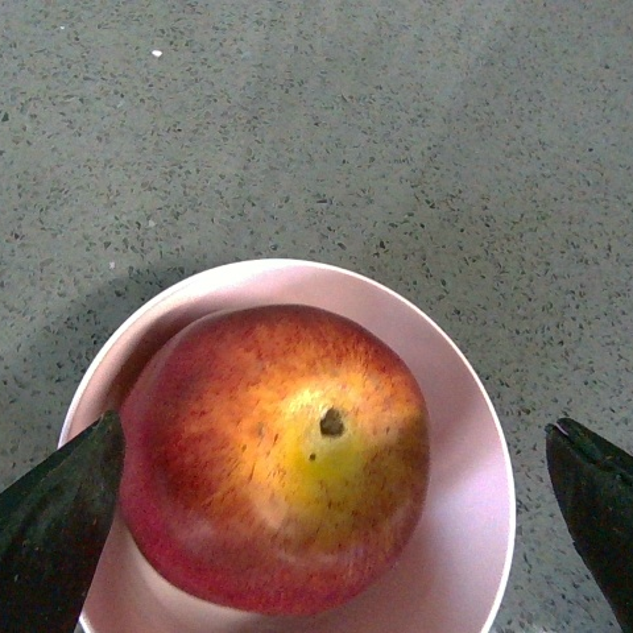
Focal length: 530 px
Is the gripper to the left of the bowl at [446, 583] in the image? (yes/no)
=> Yes.
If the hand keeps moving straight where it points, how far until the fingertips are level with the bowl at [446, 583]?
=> 0.7 cm.
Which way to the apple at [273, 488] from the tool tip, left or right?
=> Left.
